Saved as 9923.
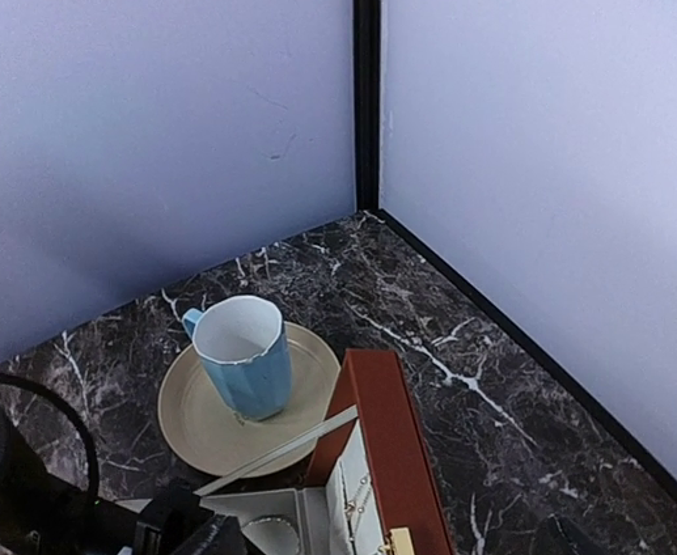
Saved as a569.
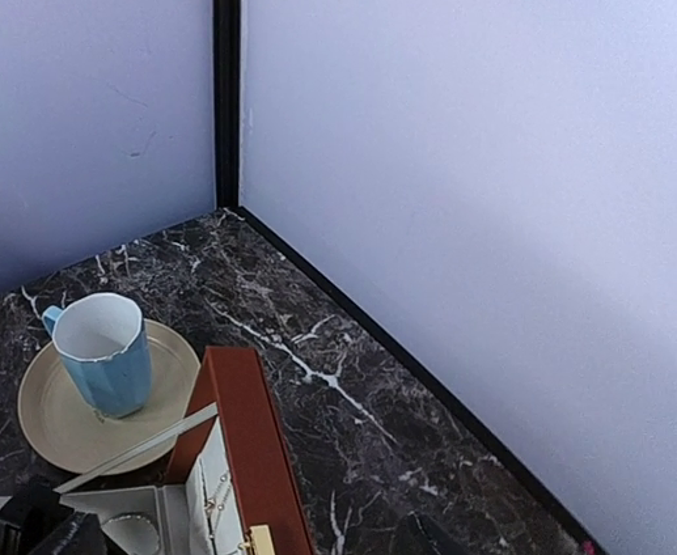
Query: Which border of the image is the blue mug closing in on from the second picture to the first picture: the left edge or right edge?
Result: right edge
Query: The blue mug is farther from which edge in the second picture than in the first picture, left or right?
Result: right
